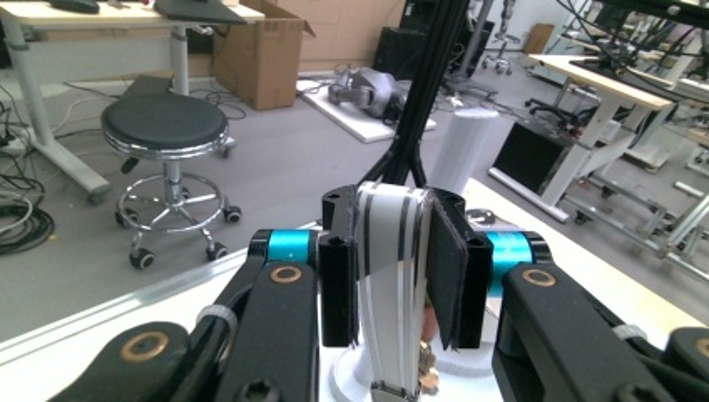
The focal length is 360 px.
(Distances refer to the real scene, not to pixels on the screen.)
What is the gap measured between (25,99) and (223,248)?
0.874 metres

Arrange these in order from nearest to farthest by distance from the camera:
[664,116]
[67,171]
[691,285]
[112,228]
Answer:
[112,228] < [67,171] < [691,285] < [664,116]

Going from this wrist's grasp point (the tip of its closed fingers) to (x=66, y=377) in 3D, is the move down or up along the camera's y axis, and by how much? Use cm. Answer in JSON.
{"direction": "down", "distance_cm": 13.4}

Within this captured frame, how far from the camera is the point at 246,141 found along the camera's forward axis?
72.06 inches

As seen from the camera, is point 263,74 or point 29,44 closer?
point 29,44

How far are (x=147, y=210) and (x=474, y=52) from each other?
3.362m

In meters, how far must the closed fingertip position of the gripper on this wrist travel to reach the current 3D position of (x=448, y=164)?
0.086

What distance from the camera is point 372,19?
3.007m

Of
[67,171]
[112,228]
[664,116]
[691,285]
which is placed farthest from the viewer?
[664,116]

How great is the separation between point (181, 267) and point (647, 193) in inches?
112.99

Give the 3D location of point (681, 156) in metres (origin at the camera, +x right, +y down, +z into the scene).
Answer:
(3.032, -0.390, 3.318)

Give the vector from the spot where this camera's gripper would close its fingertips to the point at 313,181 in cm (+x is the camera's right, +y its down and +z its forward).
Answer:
(-19.3, -8.6, 156.6)

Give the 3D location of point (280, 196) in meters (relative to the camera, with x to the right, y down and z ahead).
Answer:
(-0.308, -0.009, 1.530)

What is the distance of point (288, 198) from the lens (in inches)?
60.49

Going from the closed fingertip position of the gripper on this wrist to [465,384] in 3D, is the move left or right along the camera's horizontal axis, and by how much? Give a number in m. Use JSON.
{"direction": "right", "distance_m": 0.096}

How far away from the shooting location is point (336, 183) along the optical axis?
1.711 meters

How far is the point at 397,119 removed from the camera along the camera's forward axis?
7.587 ft

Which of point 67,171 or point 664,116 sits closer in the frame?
point 67,171

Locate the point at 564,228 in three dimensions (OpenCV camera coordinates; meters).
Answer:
(1.088, 0.153, 1.855)

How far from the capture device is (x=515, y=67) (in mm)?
4767

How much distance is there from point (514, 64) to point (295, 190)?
430.6 centimetres

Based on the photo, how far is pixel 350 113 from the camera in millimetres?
2327

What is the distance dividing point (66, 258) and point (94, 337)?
0.970 metres

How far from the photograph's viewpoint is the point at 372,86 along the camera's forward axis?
2223 mm

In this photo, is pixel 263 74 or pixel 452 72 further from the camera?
pixel 452 72

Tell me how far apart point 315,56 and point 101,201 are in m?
2.028

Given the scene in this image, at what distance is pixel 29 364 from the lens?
28.6 cm
